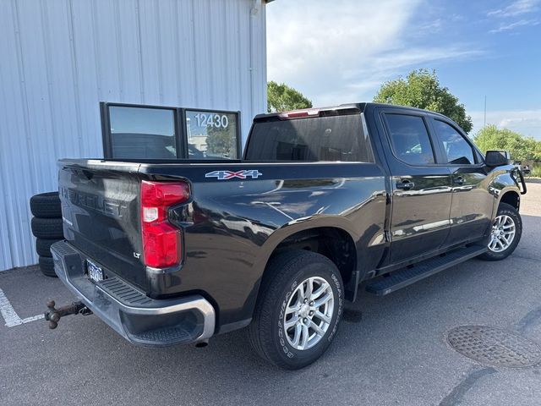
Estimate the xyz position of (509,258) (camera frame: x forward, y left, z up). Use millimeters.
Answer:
(5785, -3645, -845)

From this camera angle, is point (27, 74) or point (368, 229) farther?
point (27, 74)

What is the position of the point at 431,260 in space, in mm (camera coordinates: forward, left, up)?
(4320, -1836, -650)

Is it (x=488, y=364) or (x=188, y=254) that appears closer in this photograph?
(x=188, y=254)

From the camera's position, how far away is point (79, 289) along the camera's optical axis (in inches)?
110

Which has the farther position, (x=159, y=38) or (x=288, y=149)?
(x=159, y=38)

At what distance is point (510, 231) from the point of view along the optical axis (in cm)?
562

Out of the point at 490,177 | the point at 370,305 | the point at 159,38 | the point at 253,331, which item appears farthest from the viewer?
the point at 159,38

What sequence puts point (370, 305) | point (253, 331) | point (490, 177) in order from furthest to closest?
point (490, 177) > point (370, 305) > point (253, 331)

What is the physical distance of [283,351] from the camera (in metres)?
2.74

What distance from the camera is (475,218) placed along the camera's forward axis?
4652 mm

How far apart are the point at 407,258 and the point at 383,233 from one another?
628mm

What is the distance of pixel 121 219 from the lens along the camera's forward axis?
7.76 feet

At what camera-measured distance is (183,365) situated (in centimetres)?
298

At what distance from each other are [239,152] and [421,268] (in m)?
4.72

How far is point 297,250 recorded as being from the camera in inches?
116

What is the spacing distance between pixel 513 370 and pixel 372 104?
2.45m

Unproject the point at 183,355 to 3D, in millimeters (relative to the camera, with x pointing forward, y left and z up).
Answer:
(3127, 722, -1259)

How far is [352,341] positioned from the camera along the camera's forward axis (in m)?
3.34

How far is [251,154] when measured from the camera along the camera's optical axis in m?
4.52

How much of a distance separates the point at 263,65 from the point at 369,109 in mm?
4874

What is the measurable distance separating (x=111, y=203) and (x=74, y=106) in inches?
154

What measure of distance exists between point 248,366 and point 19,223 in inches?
169
